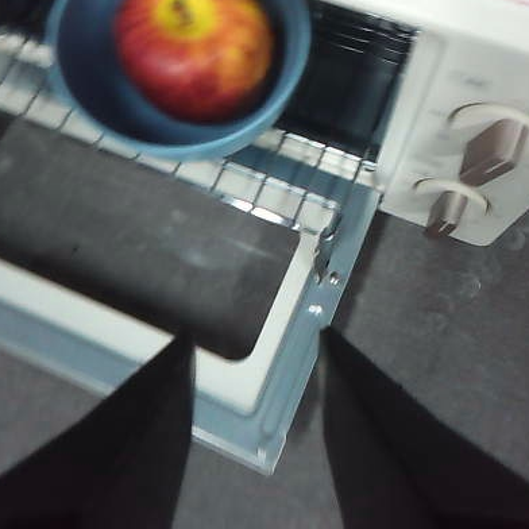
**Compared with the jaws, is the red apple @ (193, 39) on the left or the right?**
Left.

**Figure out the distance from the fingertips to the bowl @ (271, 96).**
187 millimeters.

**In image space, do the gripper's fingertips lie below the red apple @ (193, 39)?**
Yes.

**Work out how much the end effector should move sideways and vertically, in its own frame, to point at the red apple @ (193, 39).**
Left: 28 millimeters, up: 42 millimeters.

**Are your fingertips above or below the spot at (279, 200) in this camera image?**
Below.

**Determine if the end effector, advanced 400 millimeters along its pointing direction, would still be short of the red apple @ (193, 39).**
No.

